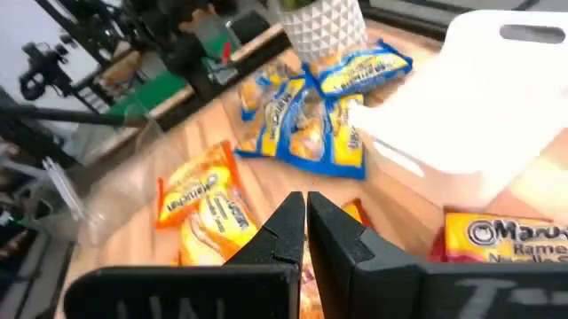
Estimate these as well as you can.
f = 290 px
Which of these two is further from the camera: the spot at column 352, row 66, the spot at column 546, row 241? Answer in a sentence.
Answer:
The spot at column 352, row 66 is further.
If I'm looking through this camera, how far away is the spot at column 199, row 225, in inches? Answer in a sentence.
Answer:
That's 14.0 inches.
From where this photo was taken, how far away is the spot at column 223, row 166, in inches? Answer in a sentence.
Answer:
It's about 17.3 inches away.
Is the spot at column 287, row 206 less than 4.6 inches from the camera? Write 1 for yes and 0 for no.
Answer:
1
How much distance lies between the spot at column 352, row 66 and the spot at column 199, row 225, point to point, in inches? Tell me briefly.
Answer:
roughly 12.3 inches
